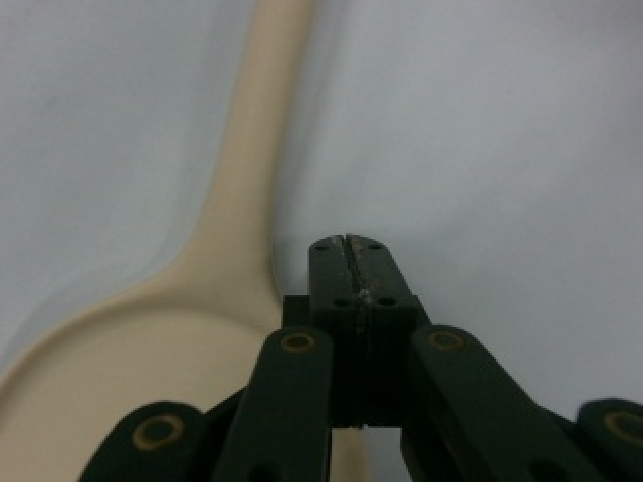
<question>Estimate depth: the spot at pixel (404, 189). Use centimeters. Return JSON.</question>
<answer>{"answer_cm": 11.2}</answer>
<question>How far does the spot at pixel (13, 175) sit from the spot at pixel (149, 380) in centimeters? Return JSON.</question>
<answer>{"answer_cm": 6.5}</answer>
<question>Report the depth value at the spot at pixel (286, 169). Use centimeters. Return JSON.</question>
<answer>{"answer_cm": 9.2}</answer>
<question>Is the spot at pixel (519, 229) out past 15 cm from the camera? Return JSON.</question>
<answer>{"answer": false}</answer>
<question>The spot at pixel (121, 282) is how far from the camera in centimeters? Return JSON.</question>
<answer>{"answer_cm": 10.5}</answer>
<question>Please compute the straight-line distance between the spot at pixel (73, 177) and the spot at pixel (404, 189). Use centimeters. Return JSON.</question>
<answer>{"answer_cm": 8.6}</answer>
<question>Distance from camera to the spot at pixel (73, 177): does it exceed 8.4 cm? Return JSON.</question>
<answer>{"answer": true}</answer>
